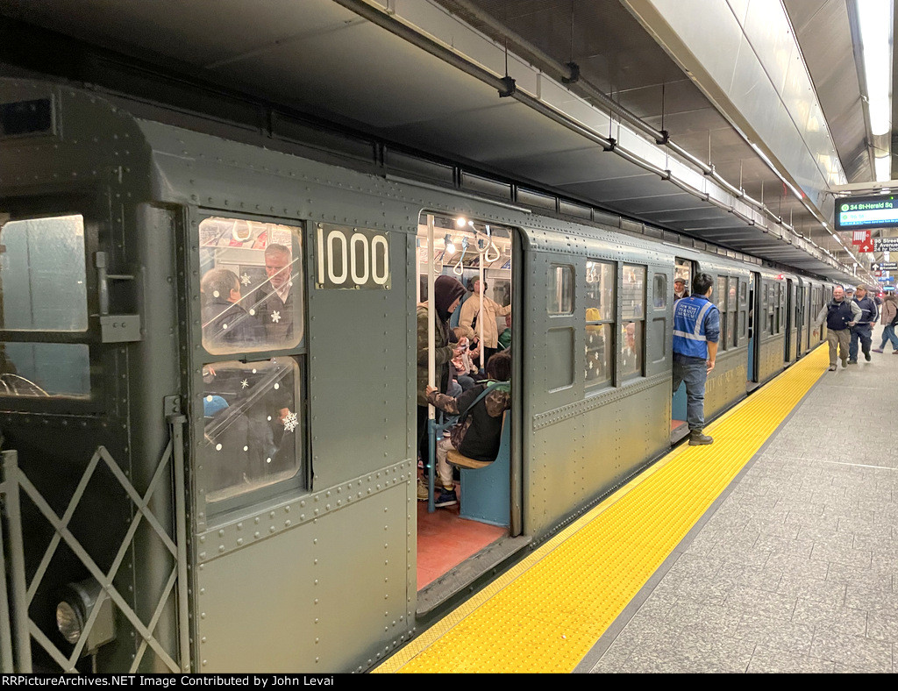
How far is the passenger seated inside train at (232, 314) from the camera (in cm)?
222.7
